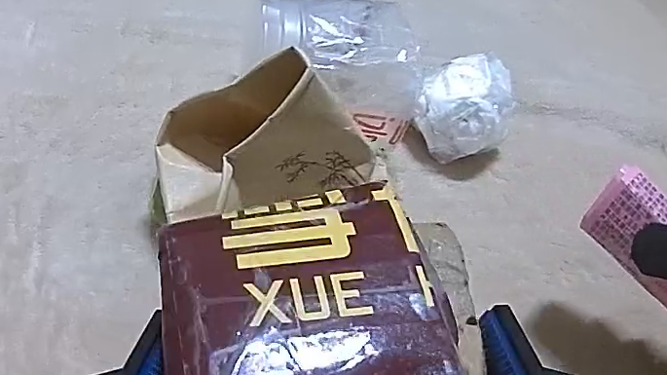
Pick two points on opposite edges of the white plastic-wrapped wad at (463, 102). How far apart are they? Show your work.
Physical span ~ 4.9 cm
Edge pixels: (451, 61), (479, 152)
Span in pixels = sqrt((479 - 451)**2 + (152 - 61)**2) = 95 px
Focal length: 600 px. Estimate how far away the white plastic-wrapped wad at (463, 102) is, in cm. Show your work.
Distance from the camera = focal length * physical span / span in pixels = 600 * 4.9 / 95 = 30.9 cm
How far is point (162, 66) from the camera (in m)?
0.311
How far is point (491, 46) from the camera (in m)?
0.426
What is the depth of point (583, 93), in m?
0.408
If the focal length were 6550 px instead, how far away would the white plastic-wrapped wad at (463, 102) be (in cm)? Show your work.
Distance from the camera = focal length * physical span / span in pixels = 6550 * 4.9 / 95 = 337.8 cm
